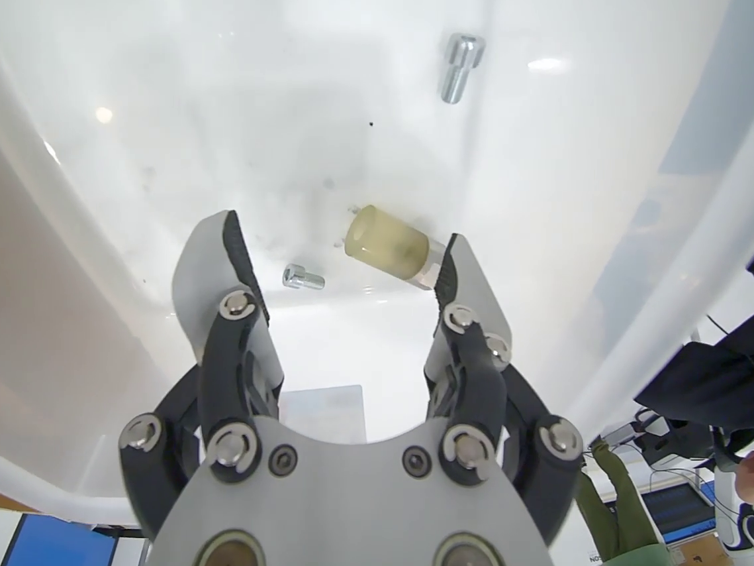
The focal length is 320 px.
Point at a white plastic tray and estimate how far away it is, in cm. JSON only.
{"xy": [134, 49], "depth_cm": 10.7}
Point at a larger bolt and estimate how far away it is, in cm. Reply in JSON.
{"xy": [460, 67], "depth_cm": 11.2}
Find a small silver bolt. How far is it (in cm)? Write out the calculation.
Location: (302, 277)
Edges: (283, 275), (323, 278)
Apparent size = √((323 - 283)² + (278 - 275)²) = 40 px
Physical size ≈ 2.2 cm
Distance = focal length · physical size / apparent size = 320 · 2.2 / 40 = 17.6 cm
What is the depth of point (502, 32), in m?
0.11
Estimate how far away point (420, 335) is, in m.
0.21
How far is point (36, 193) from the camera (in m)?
0.13
